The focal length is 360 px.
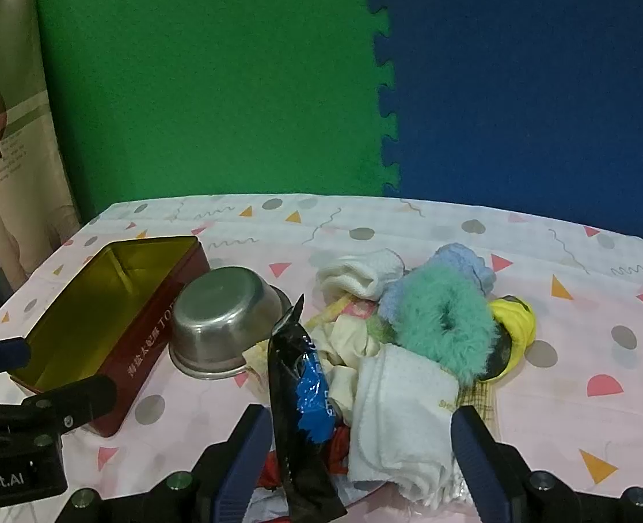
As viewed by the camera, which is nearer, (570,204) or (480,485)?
(480,485)

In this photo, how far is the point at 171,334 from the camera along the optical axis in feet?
1.031

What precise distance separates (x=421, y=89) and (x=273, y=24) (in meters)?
0.228

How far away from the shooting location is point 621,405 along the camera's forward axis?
0.189 metres

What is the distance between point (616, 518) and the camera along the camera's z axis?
4.5 cm

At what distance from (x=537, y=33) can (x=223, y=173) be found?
52.3 cm

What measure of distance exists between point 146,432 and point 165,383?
5.2 centimetres

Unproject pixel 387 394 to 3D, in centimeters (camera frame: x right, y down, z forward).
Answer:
(3.6, 7.3, 18.2)

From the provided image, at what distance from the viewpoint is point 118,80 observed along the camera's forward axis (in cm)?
56.5

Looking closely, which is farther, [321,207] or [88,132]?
[88,132]

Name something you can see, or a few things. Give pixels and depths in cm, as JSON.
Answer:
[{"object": "black packet", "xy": [303, 423], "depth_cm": 19.2}, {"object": "green scrunchie", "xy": [444, 323], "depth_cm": 23.0}]

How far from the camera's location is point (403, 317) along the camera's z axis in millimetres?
240

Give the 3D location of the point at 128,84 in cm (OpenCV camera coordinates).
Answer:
(-38.5, -36.0, 56.4)

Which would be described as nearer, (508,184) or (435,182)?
(508,184)

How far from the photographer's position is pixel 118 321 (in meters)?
0.371

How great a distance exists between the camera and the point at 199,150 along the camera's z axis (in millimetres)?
588

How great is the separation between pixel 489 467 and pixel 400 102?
0.452 meters

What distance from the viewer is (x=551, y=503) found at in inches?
2.06
